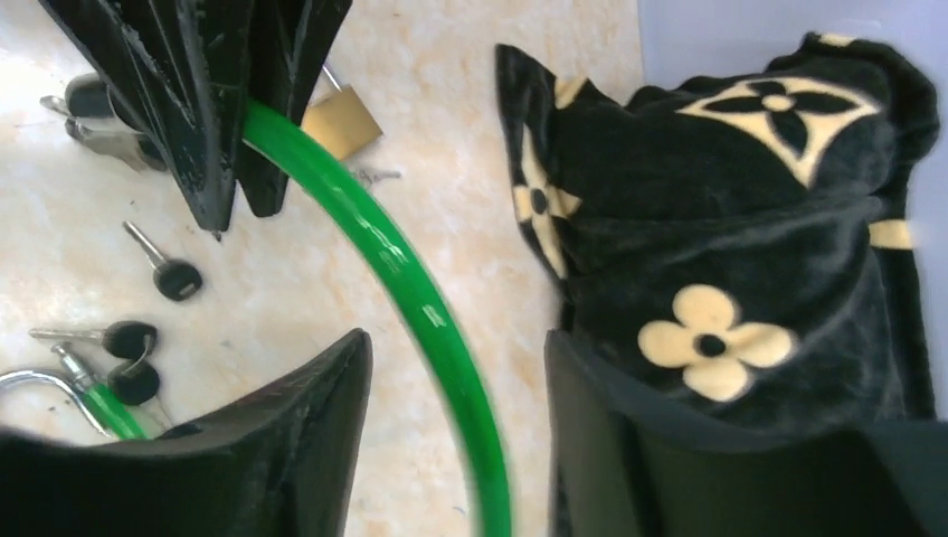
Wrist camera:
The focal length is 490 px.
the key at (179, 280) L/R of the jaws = left
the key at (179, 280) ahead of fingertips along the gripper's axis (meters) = 0.130
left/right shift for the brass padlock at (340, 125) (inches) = 4.2 left
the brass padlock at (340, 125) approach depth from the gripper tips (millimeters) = 268
